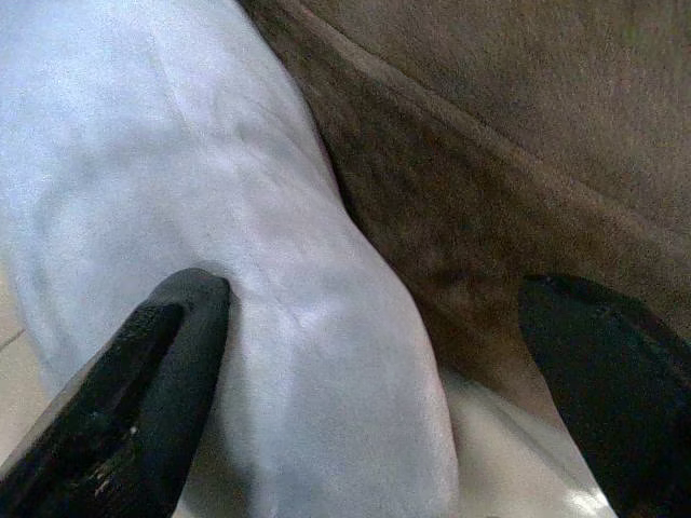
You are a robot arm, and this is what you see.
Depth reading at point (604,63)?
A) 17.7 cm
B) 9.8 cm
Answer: B
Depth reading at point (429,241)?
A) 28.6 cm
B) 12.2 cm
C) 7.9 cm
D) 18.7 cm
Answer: D
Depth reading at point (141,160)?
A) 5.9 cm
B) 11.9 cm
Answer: B
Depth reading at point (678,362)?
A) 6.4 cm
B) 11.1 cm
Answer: A
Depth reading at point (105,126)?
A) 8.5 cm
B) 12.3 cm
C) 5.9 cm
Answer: B
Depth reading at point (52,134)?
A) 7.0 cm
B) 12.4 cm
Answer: B
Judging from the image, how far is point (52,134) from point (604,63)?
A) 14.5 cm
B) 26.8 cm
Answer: A
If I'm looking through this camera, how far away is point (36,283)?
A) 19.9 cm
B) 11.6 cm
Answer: B
